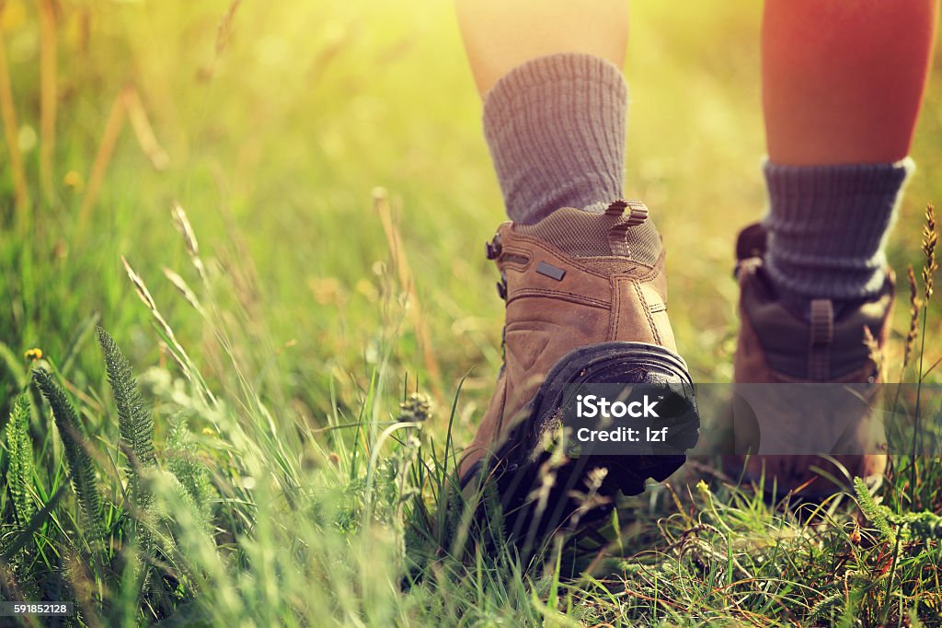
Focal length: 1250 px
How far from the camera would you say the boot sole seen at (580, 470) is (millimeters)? about 748 mm
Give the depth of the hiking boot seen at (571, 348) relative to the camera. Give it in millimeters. about 790 mm
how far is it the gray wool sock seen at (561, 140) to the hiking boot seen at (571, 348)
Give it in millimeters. about 159 mm
